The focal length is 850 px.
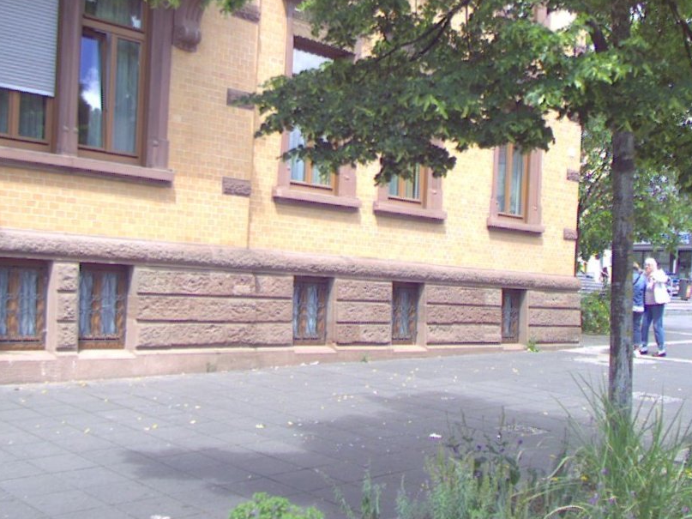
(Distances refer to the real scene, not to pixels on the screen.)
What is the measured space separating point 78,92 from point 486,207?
7.52 m

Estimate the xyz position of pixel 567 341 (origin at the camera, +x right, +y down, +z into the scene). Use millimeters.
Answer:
(4018, 1456, 15966)

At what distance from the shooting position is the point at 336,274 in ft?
39.6

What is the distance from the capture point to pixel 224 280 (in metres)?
10.5

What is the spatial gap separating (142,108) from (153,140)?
40 cm

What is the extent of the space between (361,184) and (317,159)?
8.18 m

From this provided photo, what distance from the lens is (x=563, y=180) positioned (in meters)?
16.1

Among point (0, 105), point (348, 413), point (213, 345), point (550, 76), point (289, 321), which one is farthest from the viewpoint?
point (289, 321)

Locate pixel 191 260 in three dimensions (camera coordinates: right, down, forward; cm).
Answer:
(-186, 1, 1010)

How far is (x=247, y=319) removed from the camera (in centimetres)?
1074

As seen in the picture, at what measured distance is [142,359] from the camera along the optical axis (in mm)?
9570

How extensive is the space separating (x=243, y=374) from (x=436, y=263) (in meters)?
4.66

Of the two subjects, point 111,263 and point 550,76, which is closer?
point 550,76

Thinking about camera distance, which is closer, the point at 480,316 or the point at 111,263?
the point at 111,263

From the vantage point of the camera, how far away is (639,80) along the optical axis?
14.3 feet

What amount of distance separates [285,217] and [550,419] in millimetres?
4602

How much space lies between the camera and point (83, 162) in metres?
9.13

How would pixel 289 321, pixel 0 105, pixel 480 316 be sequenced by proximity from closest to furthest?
pixel 0 105, pixel 289 321, pixel 480 316

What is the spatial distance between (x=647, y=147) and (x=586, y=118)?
2.10 metres

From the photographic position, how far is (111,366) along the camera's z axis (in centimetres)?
930

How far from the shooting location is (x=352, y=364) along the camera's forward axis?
11.6m

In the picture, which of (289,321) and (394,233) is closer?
(289,321)

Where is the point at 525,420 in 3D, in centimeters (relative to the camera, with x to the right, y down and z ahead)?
(172, 150, 838)
